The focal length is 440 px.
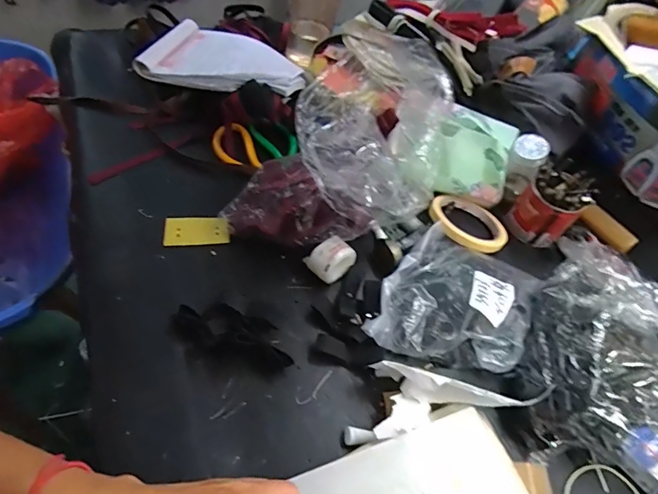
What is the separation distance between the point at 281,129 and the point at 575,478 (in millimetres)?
488

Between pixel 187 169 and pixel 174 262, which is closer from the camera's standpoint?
pixel 174 262

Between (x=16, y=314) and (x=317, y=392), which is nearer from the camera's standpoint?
(x=317, y=392)

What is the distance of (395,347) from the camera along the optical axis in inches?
16.34

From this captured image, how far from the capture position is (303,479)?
31.4 cm

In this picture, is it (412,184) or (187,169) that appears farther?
(187,169)

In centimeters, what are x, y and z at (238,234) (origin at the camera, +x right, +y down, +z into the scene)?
(-9.7, -1.3, 46.9)

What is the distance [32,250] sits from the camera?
714mm

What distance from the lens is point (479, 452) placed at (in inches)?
13.93

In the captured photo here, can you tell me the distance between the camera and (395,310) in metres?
0.43

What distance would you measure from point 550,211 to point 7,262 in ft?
2.67

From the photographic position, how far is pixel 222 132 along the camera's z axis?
56.8 centimetres

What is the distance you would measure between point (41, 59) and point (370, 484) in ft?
2.98

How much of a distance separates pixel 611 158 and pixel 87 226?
60.2 centimetres

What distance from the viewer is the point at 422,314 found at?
16.35 inches

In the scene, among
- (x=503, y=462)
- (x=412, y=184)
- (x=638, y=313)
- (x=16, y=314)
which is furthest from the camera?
(x=16, y=314)

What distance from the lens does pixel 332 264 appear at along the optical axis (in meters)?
0.44

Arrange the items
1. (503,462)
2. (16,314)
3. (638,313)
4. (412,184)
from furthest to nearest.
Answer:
(16,314) > (638,313) > (503,462) > (412,184)

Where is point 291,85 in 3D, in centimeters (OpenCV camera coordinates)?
(-4.6, -19.6, 53.3)

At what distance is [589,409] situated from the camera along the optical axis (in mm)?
362

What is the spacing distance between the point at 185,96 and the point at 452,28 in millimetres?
376

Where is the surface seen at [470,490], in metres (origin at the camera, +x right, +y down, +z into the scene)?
(0.106, 0.182, 0.335)

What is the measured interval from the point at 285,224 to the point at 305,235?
0.076 ft
